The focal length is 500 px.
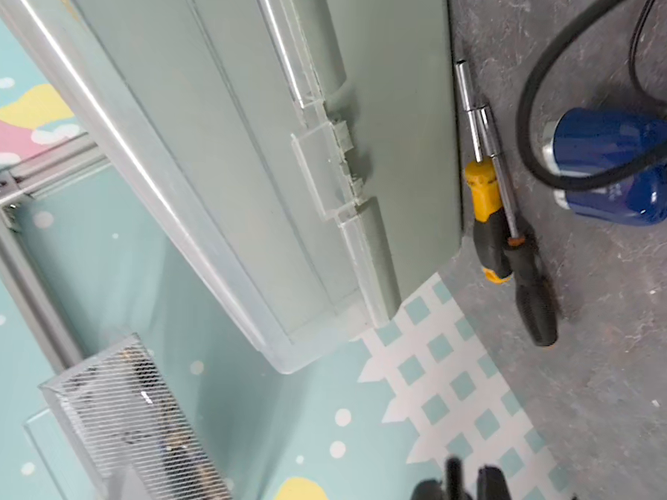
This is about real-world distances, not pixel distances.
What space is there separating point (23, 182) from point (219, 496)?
1.443ft

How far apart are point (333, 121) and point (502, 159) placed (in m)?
0.135

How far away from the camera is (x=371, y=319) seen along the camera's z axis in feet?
1.591

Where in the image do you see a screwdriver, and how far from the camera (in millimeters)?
[500,222], 376 millimeters

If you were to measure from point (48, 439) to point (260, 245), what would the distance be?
0.456 m

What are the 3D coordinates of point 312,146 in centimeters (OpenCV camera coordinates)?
(-1.0, -5.8, 31.2)

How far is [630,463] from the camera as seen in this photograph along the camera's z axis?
41.5 centimetres

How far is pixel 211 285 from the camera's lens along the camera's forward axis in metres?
0.383

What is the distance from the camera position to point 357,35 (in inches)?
11.26

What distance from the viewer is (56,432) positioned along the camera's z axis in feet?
2.220

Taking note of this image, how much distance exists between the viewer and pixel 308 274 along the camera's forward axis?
16.23 inches

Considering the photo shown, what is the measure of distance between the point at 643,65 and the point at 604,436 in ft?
1.182

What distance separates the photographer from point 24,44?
0.847ft

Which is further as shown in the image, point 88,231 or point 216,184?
point 88,231

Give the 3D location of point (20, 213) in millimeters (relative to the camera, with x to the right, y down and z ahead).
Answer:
(-374, -43, 734)

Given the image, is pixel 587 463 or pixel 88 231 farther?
pixel 88 231

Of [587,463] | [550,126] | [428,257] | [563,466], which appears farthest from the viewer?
[563,466]

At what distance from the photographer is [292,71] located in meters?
0.280
